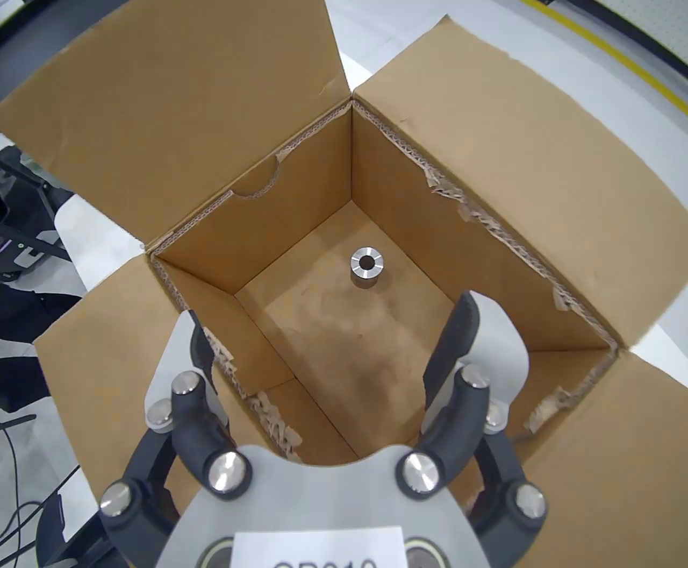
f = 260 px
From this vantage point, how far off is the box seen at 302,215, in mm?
The depth is 326 millimeters.
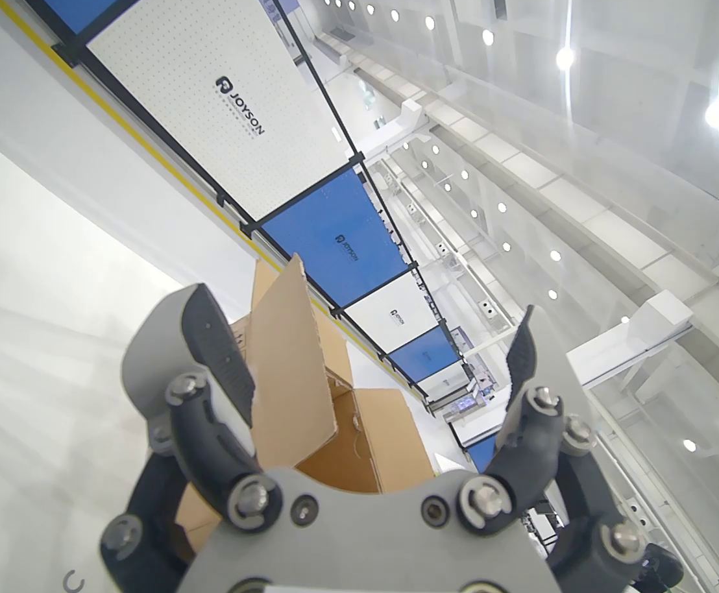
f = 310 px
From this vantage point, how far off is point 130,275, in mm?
The depth is 483 millimeters.
